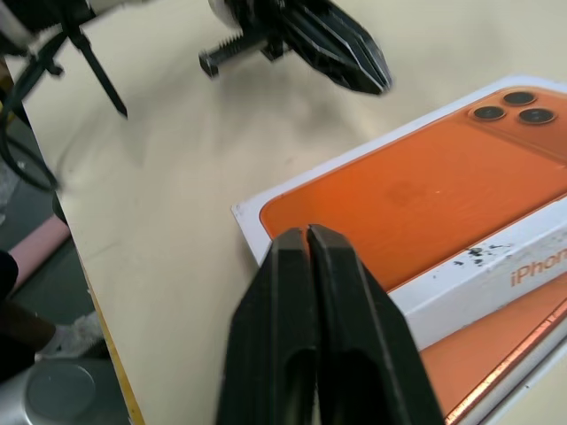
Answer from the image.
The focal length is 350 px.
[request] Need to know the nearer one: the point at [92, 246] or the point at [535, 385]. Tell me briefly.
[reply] The point at [535, 385] is closer.
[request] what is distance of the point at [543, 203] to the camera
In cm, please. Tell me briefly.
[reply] The point at [543, 203] sits about 12.1 centimeters away.
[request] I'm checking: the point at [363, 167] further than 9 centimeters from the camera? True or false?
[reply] True
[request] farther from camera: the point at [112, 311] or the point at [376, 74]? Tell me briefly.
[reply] Farther: the point at [112, 311]
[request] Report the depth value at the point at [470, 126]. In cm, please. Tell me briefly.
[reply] Roughly 16.2 centimeters from the viewpoint.
